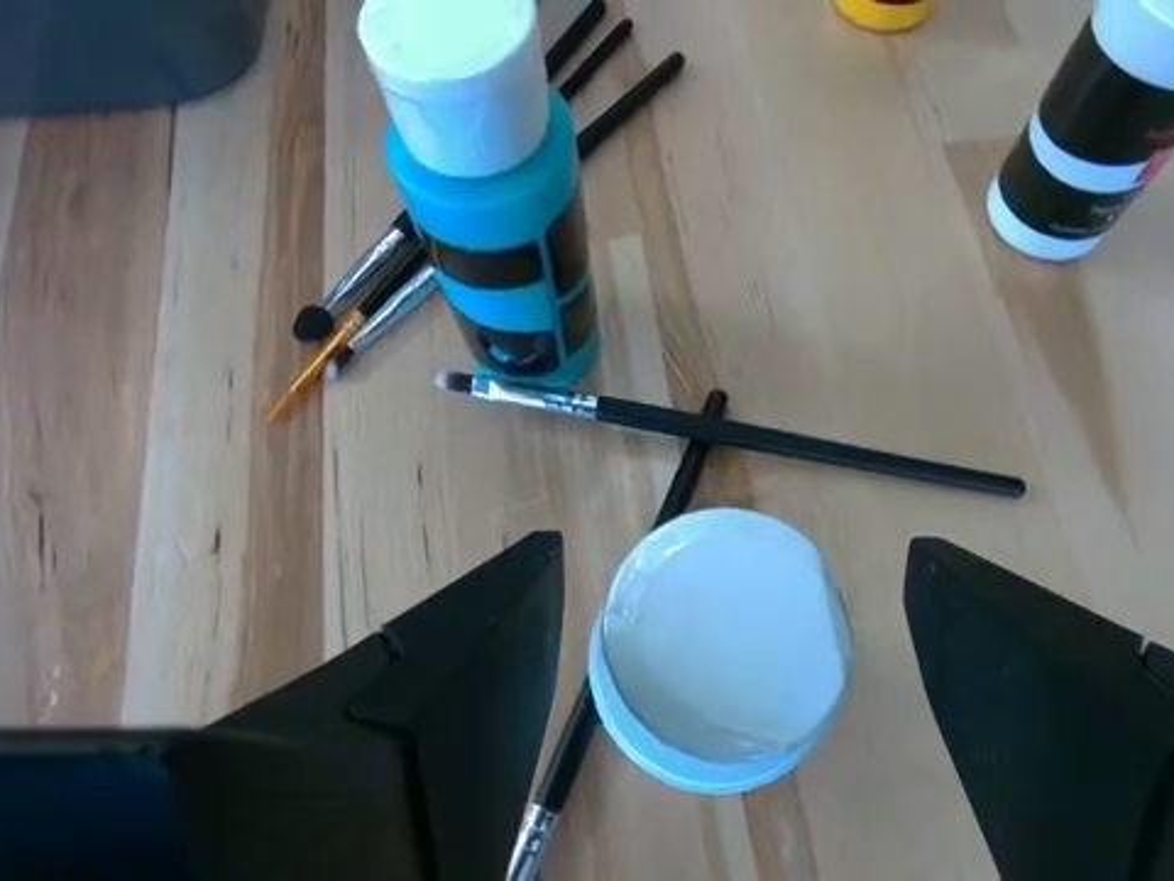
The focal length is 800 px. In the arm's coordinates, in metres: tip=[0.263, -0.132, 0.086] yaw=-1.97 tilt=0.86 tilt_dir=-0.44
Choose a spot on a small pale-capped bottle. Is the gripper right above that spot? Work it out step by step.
Small pale-capped bottle: at (720, 649)
Going straight down, the gripper lands at: (738, 585)
Gap right in the image ≈ -0.006 m
Gap up in the image ≈ -0.017 m
Image right, in the arm's axes = (cos(yaw), sin(yaw)) = (cos(-1.97), sin(-1.97)) = (-0.389, -0.921)
Image up, in the arm's axes = (-sin(yaw), cos(yaw)) = (0.921, -0.389)
Move = gap right · image right + gap up · image up = -0.006 · (-0.389, -0.921) + (-0.017) · (0.921, -0.389) = (-0.013, 0.012) m
Goal = tip + move = (0.263, -0.132) + (-0.013, 0.012) = (0.250, -0.120) m
Distance to move = √((-0.013)² + 0.012²) = 0.018 m
Lined up (within 0.02 m)? 0.018 < 0.02, so yes
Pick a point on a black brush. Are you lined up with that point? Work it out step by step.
Black brush: at (732, 439)
Going straight down, the gripper lands at: (738, 585)
Gap right in the image ≈ 0.008 m
Gap up in the image ≈ 0.058 m
Image right, in the arm's axes = (cos(yaw), sin(yaw)) = (cos(-1.97), sin(-1.97)) = (-0.389, -0.921)
Image up, in the arm's axes = (-sin(yaw), cos(yaw)) = (0.921, -0.389)
Move = gap right · image right + gap up · image up = 0.008 · (-0.389, -0.921) + 0.058 · (0.921, -0.389) = (0.050, -0.030) m
Goal = tip + move = (0.263, -0.132) + (0.050, -0.030) = (0.313, -0.162) m
Distance to move = √(0.050² + (-0.030)²) = 0.058 m
Lined up (within 0.02 m)? 0.058 ≥ 0.02, so no
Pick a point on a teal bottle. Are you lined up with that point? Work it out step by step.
Teal bottle: at (490, 209)
Going straight down, the gripper lands at: (738, 585)
Gap right in the image ≈ -0.040 m
Gap up in the image ≈ 0.064 m
Image right, in the arm's axes = (cos(yaw), sin(yaw)) = (cos(-1.97), sin(-1.97)) = (-0.389, -0.921)
Image up, in the arm's axes = (-sin(yaw), cos(yaw)) = (0.921, -0.389)
Move = gap right · image right + gap up · image up = -0.040 · (-0.389, -0.921) + 0.064 · (0.921, -0.389) = (0.075, 0.012) m
Goal = tip + move = (0.263, -0.132) + (0.075, 0.012) = (0.338, -0.120) m
Distance to move = √(0.075² + 0.012²) = 0.076 m
Lined up (within 0.02 m)? 0.076 ≥ 0.02, so no
